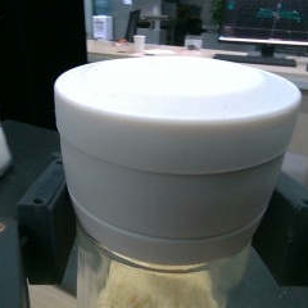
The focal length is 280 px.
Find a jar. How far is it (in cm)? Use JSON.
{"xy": [176, 186], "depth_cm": 4.9}
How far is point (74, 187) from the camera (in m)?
0.06
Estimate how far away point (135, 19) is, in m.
2.43
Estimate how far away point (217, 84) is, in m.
0.06
